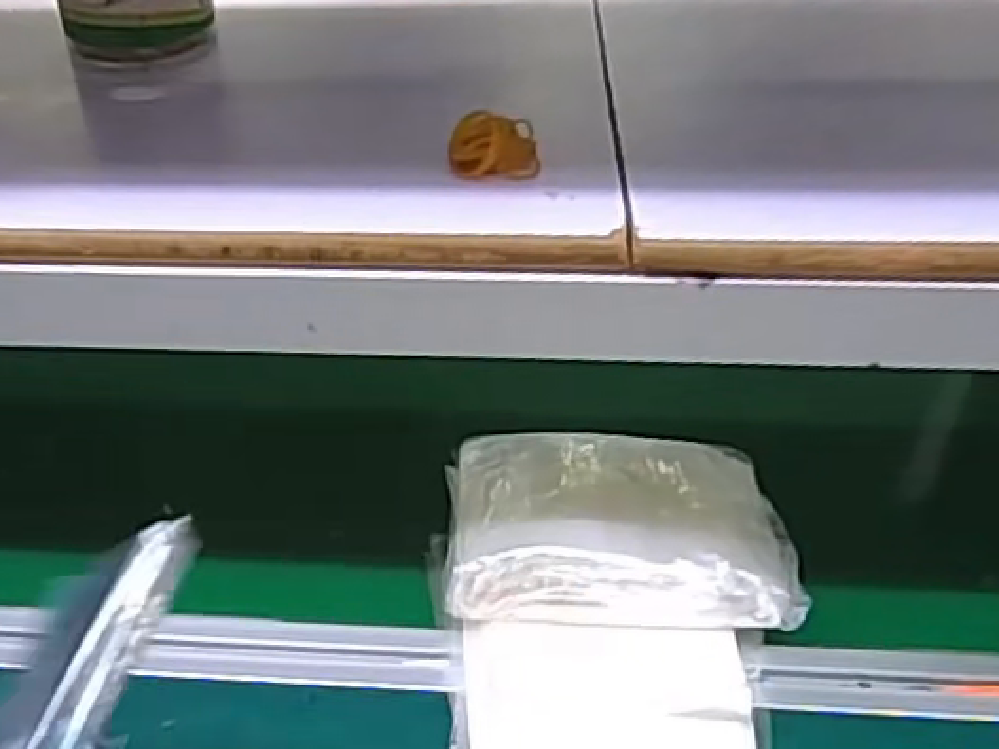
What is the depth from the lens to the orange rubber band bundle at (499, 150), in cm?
45.1
